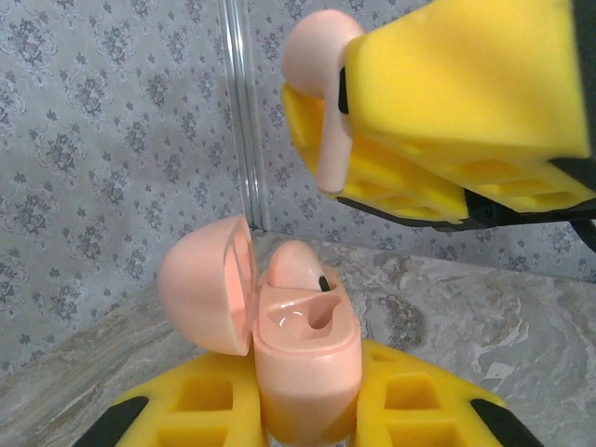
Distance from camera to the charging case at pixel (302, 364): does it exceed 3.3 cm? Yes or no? yes
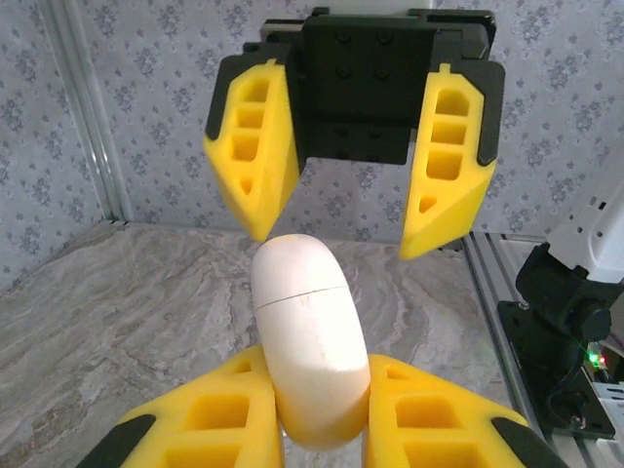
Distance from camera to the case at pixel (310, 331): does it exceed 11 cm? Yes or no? no
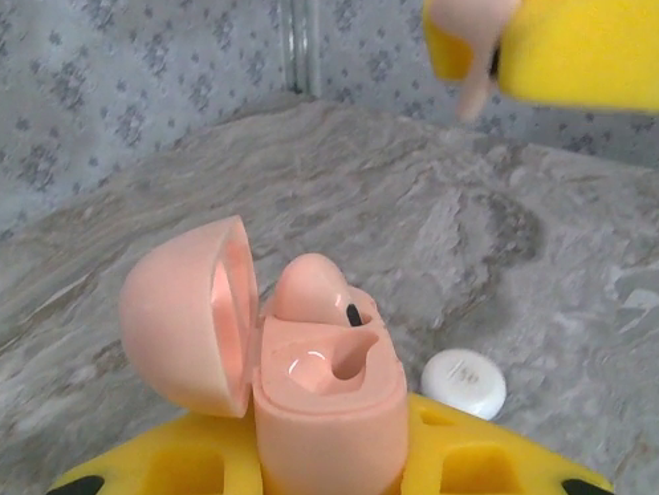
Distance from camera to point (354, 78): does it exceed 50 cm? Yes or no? yes
